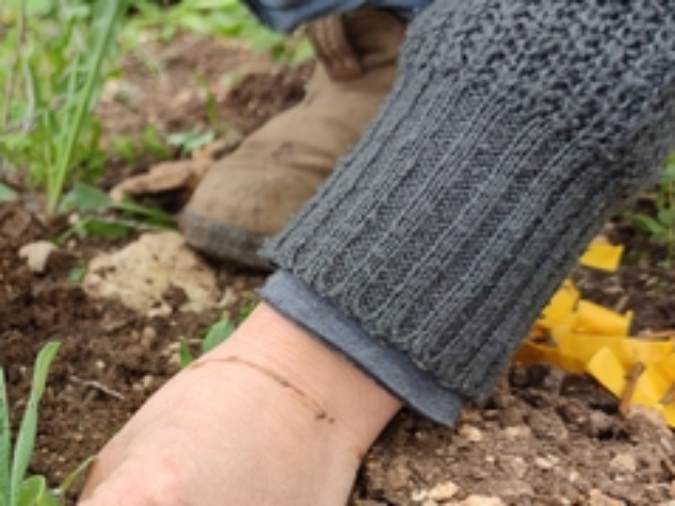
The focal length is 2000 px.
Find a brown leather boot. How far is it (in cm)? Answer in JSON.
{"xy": [297, 139], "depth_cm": 100.9}
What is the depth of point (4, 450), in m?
0.76
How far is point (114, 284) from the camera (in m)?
0.95
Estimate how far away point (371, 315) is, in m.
0.75
